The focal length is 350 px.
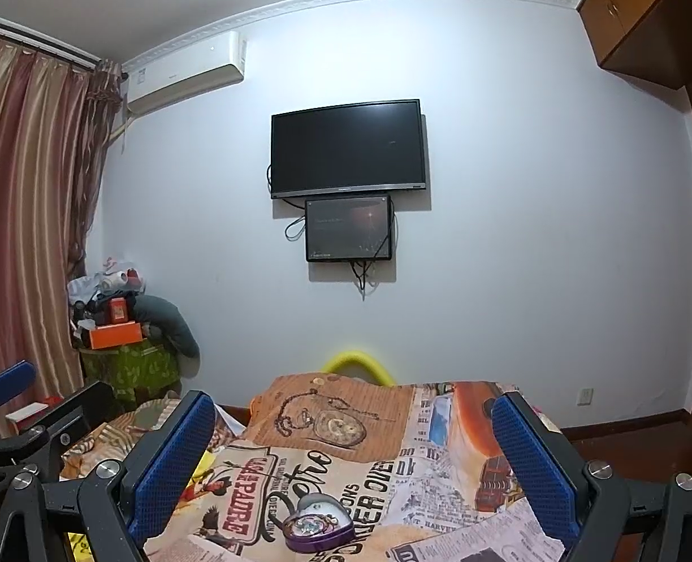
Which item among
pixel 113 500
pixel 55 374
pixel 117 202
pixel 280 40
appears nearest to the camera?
pixel 113 500

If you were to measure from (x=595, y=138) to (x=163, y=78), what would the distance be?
8.027 feet

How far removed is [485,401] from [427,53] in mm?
1636

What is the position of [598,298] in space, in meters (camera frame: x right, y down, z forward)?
(1.258, 0.071, 1.410)

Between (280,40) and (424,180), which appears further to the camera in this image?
(280,40)

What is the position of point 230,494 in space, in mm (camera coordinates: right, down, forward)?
(-196, 355, 484)

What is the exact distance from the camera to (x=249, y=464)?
60.5cm

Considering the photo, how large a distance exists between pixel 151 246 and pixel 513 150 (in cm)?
206.2

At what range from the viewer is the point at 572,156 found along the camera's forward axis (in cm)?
138.8

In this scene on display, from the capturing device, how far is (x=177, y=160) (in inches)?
71.54

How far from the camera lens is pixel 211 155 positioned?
1.769 m

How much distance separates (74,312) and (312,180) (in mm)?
1490

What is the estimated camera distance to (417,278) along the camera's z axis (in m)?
1.595

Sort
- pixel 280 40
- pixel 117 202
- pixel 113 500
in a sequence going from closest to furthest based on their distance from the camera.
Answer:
pixel 113 500
pixel 280 40
pixel 117 202

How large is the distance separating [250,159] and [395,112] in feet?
2.554

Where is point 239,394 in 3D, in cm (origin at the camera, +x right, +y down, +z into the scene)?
(-60.1, 63.3, 182.3)

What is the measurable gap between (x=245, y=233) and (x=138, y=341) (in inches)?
31.39

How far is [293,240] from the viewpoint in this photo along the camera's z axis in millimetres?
1701

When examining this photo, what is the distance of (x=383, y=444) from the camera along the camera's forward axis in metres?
0.760

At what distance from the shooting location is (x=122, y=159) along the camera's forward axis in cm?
191.0

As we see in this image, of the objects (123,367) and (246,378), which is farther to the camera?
(246,378)

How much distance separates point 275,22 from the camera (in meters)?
1.642

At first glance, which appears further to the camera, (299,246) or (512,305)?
(299,246)
